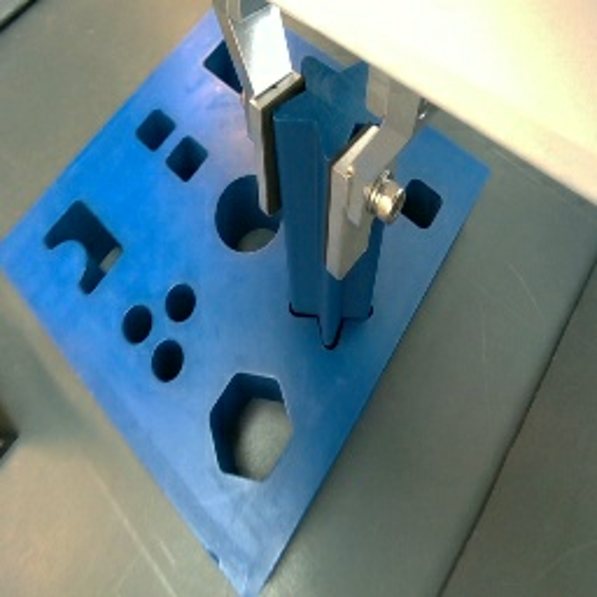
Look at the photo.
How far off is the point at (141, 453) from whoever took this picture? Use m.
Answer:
0.188 m
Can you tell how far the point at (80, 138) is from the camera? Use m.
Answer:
0.323 m
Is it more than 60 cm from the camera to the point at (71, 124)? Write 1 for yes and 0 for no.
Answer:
0
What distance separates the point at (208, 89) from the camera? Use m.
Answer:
0.262 m
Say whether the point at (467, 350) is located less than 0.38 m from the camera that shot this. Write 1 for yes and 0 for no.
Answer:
1
